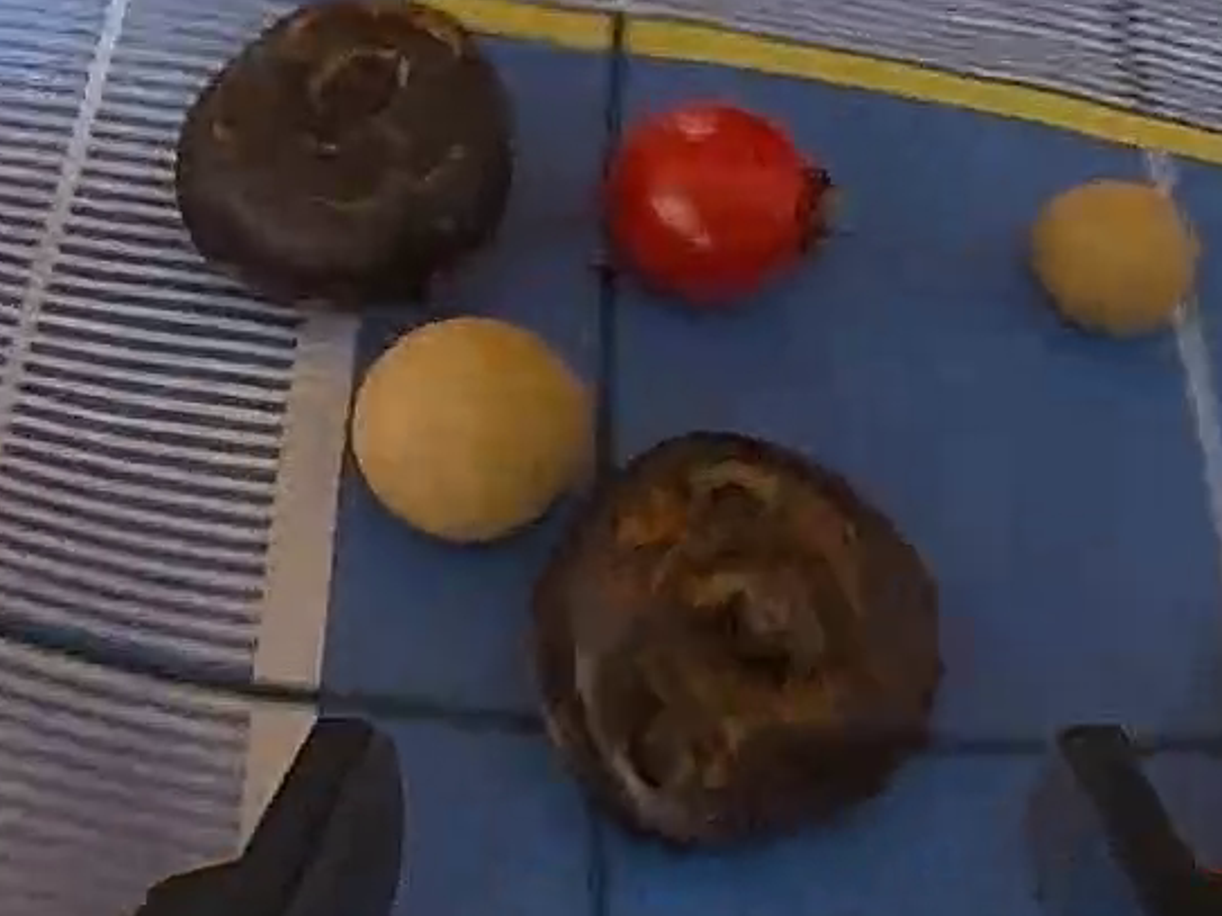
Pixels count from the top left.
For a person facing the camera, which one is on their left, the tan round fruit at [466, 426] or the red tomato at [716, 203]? The red tomato.
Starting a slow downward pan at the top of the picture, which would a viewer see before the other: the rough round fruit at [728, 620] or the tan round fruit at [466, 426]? The tan round fruit.
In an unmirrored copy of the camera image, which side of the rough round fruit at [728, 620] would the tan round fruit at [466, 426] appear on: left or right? Left.
